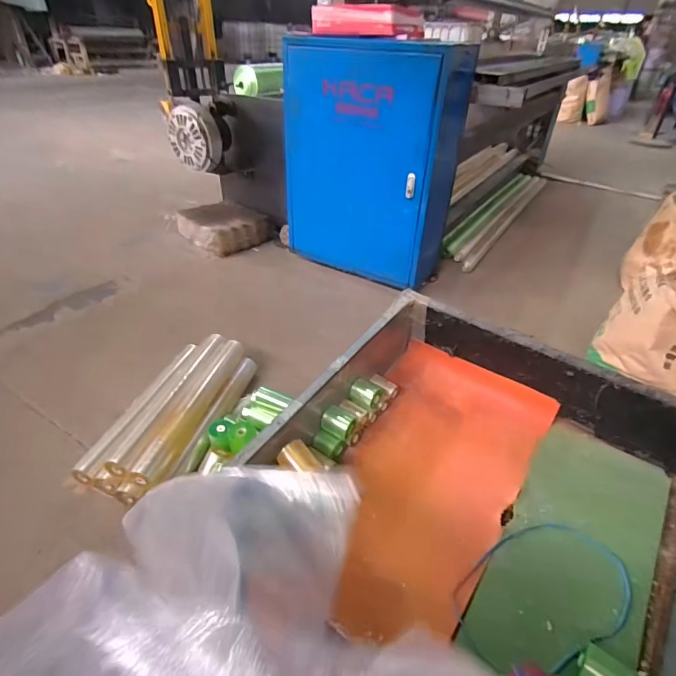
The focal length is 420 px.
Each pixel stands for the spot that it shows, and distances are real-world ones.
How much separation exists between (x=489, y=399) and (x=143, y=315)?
133.3 cm

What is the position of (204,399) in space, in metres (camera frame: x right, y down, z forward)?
(-0.372, 0.173, 1.165)

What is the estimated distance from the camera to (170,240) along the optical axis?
2.172m

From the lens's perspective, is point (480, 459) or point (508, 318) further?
point (508, 318)

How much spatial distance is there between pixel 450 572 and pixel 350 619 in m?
0.223

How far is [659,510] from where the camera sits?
2.977ft

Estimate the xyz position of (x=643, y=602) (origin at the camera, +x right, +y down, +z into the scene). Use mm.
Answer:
(582, 503, 793)

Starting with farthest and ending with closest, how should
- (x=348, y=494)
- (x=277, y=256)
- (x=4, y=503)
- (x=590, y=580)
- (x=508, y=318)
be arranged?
(x=277, y=256) → (x=508, y=318) → (x=4, y=503) → (x=590, y=580) → (x=348, y=494)

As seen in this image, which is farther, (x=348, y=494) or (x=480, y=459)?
(x=480, y=459)

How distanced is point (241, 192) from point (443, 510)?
78.63 inches

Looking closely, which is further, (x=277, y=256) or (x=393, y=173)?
(x=277, y=256)

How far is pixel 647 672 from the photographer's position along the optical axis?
718mm

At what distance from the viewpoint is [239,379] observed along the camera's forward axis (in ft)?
4.240

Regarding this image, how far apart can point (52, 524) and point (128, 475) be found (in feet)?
0.893

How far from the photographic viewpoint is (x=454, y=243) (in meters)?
2.192

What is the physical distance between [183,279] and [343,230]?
0.763 m

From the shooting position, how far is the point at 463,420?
109.6cm

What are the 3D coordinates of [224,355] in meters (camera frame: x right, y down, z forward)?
(-0.354, 0.055, 1.306)

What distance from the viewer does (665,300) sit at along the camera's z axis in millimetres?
916

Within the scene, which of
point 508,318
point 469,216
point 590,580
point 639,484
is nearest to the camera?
point 590,580

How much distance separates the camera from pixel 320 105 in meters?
1.574

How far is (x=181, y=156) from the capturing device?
204.2cm

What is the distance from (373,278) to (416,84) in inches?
30.27
